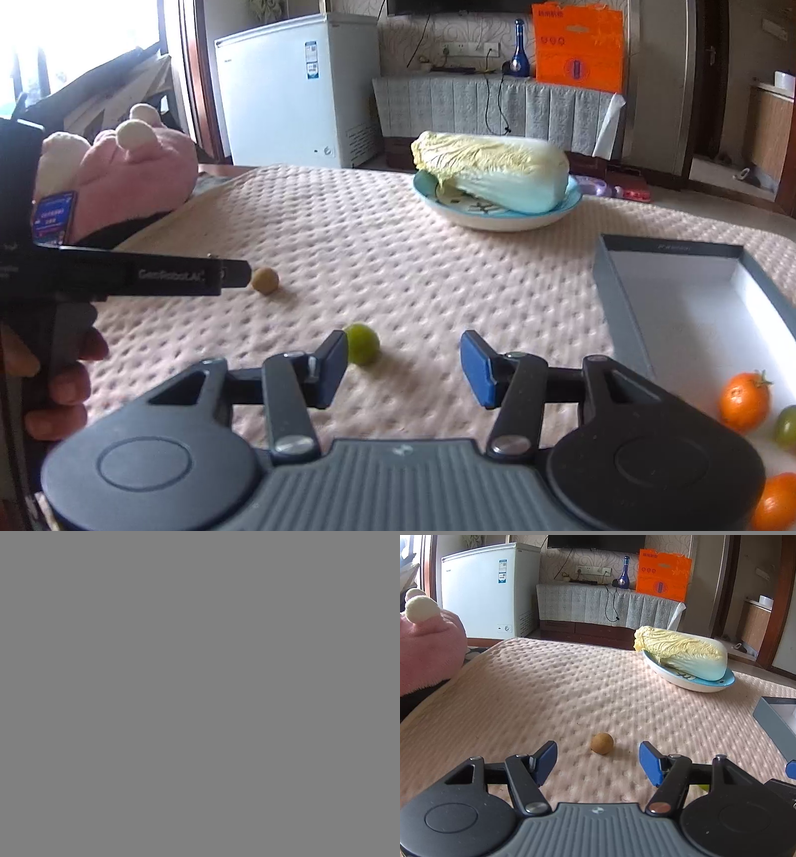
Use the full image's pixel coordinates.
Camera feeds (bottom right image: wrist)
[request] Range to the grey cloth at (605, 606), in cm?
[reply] 156.2
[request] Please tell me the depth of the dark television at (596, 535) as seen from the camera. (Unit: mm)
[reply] 1508
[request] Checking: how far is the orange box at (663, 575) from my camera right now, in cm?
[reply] 135.9
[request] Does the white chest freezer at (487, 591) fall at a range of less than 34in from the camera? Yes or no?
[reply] No.
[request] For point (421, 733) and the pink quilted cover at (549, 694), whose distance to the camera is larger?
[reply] pink quilted cover at (549, 694)
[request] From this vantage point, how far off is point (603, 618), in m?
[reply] 1.621
